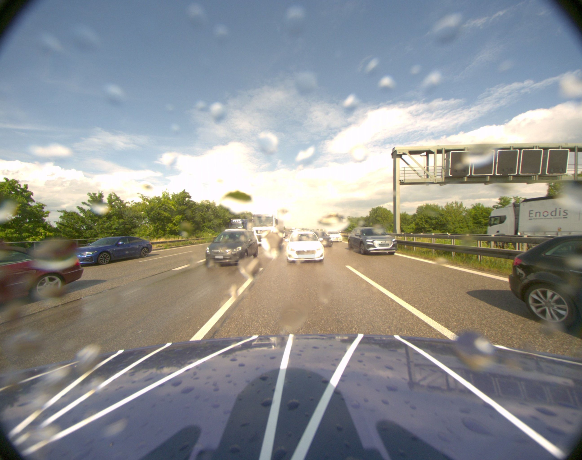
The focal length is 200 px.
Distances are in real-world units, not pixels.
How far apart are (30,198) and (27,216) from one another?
1.52m

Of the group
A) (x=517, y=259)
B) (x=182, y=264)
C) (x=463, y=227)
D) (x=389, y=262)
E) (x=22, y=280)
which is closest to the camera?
(x=517, y=259)

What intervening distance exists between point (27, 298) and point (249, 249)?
22.8ft

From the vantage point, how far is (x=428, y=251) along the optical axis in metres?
10.3

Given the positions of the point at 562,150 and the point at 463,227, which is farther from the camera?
the point at 463,227

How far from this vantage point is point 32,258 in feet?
16.3

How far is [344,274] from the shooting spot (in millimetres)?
7471

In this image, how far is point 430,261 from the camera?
32.0 ft

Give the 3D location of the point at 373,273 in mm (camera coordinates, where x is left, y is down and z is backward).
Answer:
(-2938, 1509, -7405)

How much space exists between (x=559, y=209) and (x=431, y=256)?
43.2 feet

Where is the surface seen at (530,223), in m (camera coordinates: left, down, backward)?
(-18.95, -0.68, -16.26)

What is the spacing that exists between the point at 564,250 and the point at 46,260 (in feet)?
34.7

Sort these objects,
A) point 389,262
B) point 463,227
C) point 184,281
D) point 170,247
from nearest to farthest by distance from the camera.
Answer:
1. point 184,281
2. point 389,262
3. point 170,247
4. point 463,227

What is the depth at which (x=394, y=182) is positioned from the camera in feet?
53.7

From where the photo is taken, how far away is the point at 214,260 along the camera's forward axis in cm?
895

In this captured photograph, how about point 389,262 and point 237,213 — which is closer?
point 389,262

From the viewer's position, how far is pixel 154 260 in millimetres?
12551

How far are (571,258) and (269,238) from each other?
19.1m

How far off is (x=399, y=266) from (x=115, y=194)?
1483 inches

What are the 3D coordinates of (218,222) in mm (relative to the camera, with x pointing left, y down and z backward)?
(16831, -2193, -46438)

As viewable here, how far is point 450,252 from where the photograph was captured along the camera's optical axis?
29.4 feet

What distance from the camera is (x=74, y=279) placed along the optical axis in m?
5.70

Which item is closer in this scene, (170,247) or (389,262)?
(389,262)
